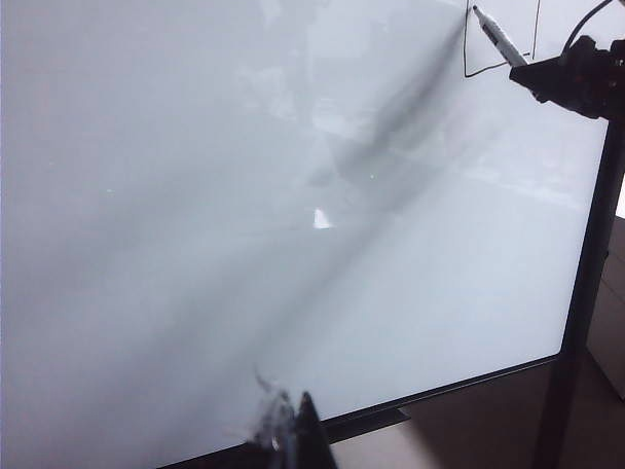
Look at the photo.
How far is the blank whiteboard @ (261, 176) from the end effector fingertips, in inches? Answer in JSON.
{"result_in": 15.8}
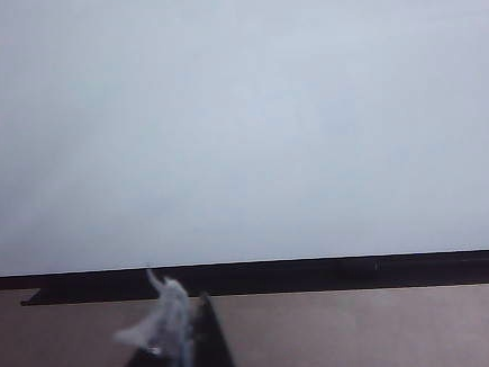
How far is the blank whiteboard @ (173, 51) from the end effector fingertips, in inches? Answer in JSON.
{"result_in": 13.2}
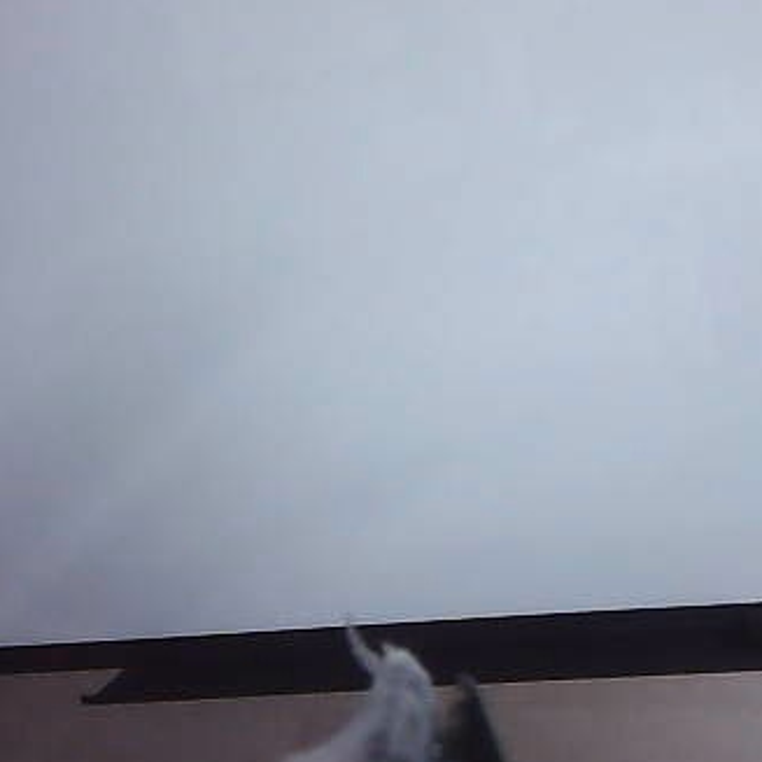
How far is the blank whiteboard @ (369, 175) from the end effector fingertips, in inches? Answer in JSON.
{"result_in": 13.3}
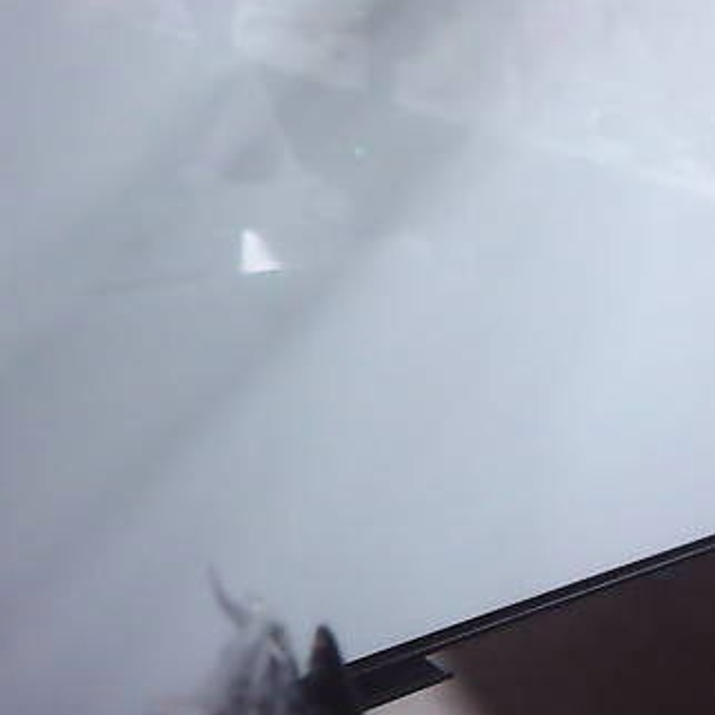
How far is the blank whiteboard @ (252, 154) from the end effector fingertips, in inches? Answer in JSON.
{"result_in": 16.5}
